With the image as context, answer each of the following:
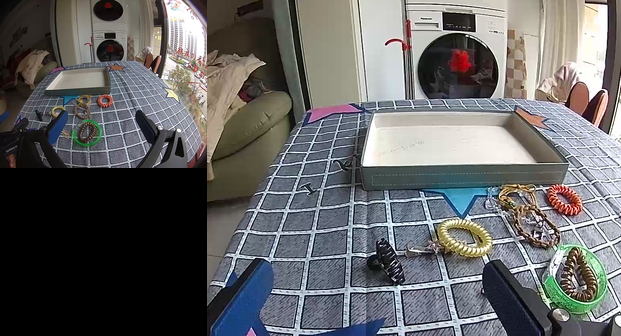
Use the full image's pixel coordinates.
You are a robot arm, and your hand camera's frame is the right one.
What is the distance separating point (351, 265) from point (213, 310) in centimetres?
16.6

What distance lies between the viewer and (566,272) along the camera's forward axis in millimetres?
189

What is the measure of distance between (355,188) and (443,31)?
127.8 cm

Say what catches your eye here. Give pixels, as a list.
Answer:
- table (616,163)
- yellow coil tie (462,237)

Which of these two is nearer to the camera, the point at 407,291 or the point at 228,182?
the point at 407,291

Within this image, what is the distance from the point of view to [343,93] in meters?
1.158

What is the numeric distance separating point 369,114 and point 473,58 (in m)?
1.062

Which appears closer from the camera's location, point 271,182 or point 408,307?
point 408,307

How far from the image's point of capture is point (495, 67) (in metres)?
1.396

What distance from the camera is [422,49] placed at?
1.314 meters

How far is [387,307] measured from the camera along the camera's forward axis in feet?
0.582

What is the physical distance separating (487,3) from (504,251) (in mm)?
1455

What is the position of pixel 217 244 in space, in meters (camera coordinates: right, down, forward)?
(-0.902, 0.343, 0.850)

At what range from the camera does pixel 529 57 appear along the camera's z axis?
147.9 centimetres

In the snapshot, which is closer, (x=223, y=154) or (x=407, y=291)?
(x=407, y=291)

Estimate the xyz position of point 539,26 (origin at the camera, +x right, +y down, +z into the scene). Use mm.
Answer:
(909, -990, 1386)

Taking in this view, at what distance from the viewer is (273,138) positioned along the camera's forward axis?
36.92 inches

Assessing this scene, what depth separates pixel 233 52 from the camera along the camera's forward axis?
106.1 cm
